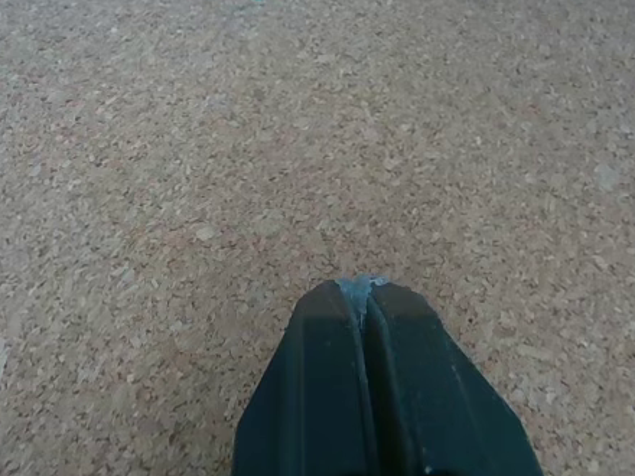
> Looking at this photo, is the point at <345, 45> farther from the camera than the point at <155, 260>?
yes
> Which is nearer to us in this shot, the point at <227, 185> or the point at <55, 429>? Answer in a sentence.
The nearer one is the point at <55, 429>.
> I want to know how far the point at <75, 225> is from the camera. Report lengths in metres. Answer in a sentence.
It's 0.119 m away.
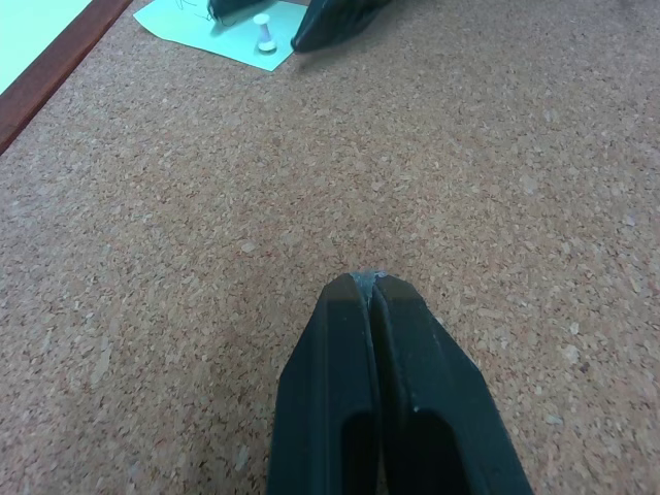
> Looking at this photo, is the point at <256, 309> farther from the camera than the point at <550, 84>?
no
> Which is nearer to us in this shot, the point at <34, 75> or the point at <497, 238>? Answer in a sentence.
The nearer one is the point at <497, 238>.
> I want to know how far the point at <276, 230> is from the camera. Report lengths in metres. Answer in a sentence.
It's 0.119 m away.
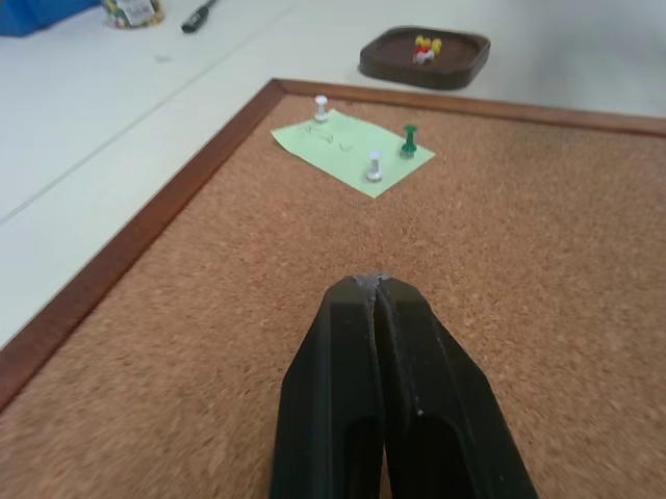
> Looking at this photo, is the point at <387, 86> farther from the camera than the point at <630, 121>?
yes
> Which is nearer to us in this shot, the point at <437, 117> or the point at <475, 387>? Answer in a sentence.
The nearer one is the point at <475, 387>.
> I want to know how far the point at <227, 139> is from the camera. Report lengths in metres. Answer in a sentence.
It's 0.224 m away.
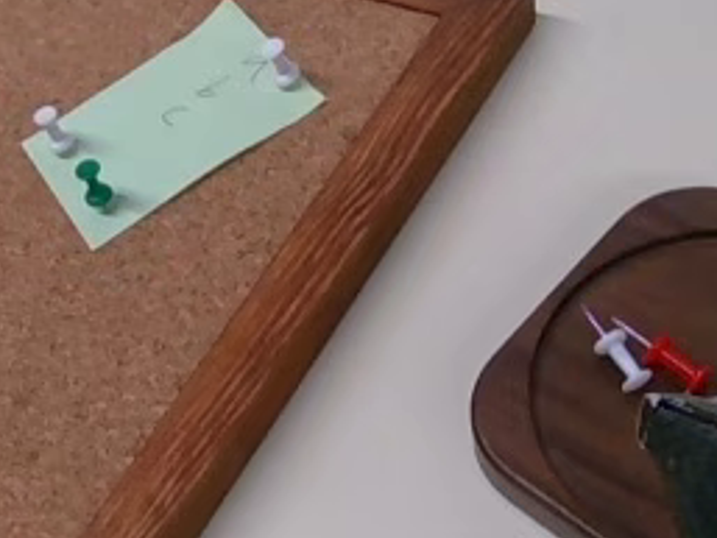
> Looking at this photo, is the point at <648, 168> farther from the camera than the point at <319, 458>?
yes
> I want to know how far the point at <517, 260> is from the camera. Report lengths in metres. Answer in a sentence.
It's 0.283 m away.
